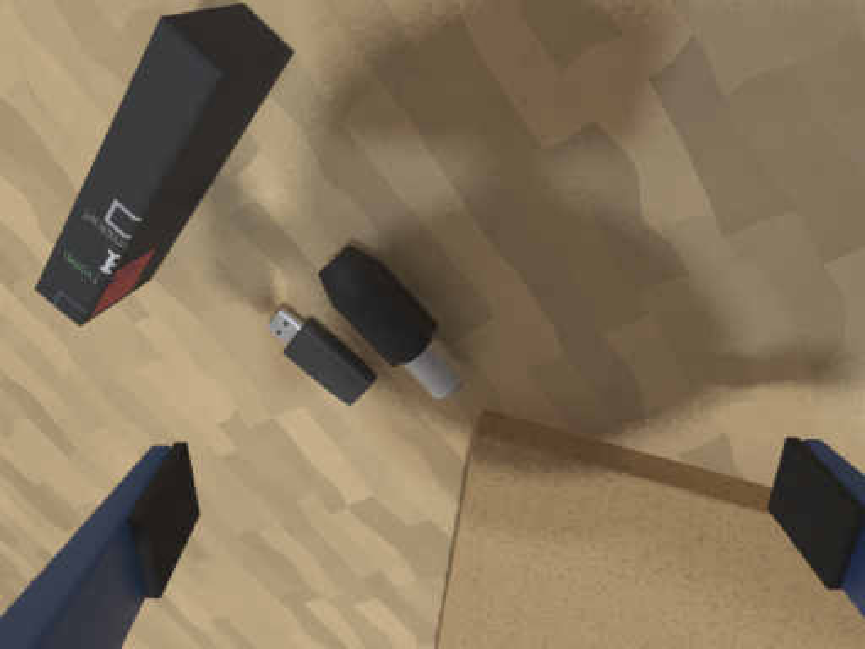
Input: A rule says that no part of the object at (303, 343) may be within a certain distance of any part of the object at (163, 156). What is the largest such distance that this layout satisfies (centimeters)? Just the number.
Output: 3.0
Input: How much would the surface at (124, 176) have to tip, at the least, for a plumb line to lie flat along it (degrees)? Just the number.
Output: 90
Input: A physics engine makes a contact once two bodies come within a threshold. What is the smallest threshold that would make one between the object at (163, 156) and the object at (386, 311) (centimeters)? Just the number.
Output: 3.2
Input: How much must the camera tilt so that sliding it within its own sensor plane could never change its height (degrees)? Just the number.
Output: 35
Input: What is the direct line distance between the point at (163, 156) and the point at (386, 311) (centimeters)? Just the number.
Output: 5.2
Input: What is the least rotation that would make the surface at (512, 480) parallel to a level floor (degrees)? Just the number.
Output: 0
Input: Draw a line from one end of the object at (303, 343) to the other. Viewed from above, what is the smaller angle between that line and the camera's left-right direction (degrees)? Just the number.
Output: 38
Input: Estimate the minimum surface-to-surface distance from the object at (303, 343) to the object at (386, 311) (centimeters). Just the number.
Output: 1.2
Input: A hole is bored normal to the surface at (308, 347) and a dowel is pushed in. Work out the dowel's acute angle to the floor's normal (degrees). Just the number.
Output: 2
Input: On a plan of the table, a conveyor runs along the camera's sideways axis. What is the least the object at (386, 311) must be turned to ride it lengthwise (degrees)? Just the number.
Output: 46
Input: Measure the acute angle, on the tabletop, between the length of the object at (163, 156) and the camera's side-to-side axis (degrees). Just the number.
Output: 50
